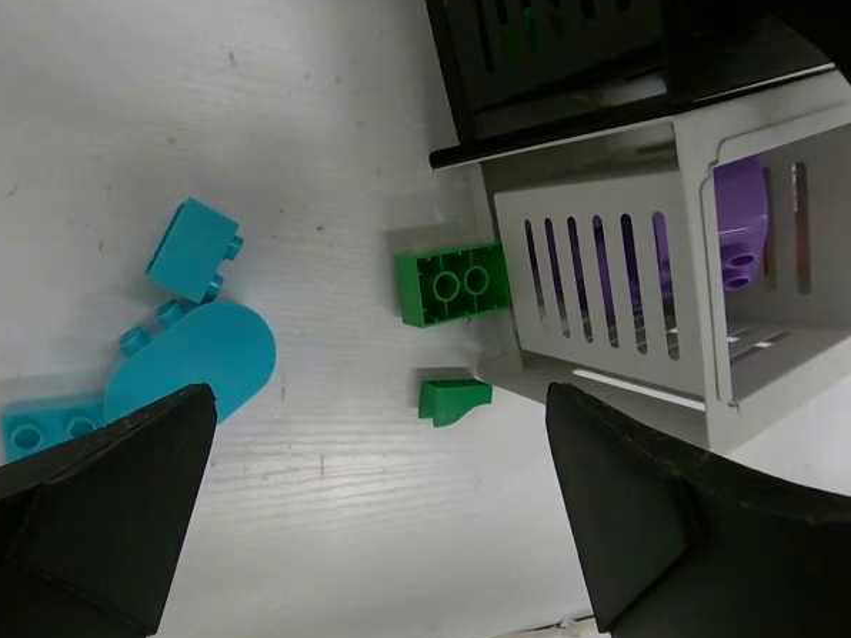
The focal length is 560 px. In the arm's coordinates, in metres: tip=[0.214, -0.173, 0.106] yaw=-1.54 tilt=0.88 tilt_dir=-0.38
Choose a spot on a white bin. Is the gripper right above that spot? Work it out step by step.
White bin: pixel (697, 313)
Going straight down, the gripper lands at: (281, 351)
Offset right in the image ≈ 0.091 m
Offset up in the image ≈ 0.020 m
Image right, in the arm's axes = (cos(yaw), sin(yaw)) = (cos(-1.54), sin(-1.54)) = (0.031, -1.000)
Image up, in the arm's axes = (-sin(yaw), cos(yaw)) = (1.000, 0.031)
Move = offset right × image right + offset up × image up = 0.091 × (0.031, -1.000) + 0.020 × (1.000, 0.031) = (0.023, -0.090) m
Target = tip + move = (0.214, -0.173) + (0.023, -0.090) = (0.237, -0.263) m
Distance to move = √(0.023² + (-0.090)²) = 0.093 m
Lined up (within 0.02 m)? 0.093 ≥ 0.02, so no
